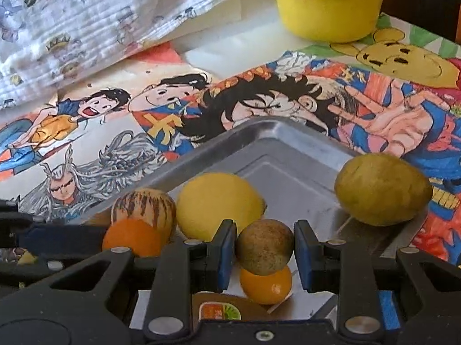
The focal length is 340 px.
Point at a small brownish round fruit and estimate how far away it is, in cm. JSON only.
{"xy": [264, 246], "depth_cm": 12.4}
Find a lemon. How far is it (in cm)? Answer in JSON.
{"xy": [212, 198], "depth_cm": 22.4}
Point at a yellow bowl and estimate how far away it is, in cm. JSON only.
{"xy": [337, 18], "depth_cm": 47.6}
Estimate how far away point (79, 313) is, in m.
0.052
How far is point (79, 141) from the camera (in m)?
0.348
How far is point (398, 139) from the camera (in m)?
0.325
